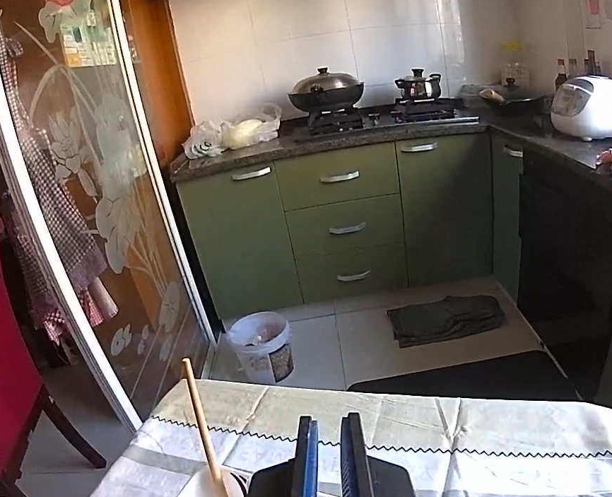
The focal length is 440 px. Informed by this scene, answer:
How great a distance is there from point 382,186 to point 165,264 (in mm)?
876

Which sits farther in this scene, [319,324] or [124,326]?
[319,324]

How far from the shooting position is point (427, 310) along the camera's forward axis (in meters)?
1.838

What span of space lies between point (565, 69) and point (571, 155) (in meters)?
0.849

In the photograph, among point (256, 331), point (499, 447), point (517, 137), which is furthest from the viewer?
point (256, 331)

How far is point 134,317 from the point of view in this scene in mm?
1204

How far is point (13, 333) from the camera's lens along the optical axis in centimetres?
105.1

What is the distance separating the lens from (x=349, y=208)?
1.730 metres

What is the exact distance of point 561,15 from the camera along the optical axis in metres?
1.514

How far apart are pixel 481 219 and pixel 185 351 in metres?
1.307

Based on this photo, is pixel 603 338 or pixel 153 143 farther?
pixel 153 143

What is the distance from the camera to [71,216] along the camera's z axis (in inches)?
37.77

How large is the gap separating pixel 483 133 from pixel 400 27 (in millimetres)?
755

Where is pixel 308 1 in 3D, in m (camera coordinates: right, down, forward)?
(0.001, -1.210, 1.869)

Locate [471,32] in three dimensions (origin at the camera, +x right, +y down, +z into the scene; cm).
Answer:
(80.6, -113.6, 191.3)

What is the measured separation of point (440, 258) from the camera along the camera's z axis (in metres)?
1.826

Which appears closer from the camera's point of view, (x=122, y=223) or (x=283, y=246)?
(x=122, y=223)

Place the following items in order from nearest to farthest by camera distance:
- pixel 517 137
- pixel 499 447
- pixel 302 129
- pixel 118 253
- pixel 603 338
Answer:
pixel 499 447 < pixel 603 338 < pixel 118 253 < pixel 517 137 < pixel 302 129

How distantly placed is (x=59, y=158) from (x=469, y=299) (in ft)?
5.451

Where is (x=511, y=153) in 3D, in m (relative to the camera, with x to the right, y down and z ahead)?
(0.718, -0.362, 1.409)

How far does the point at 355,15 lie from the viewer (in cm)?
189.7

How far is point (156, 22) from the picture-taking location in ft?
5.766

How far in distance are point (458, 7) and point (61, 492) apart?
2750 mm
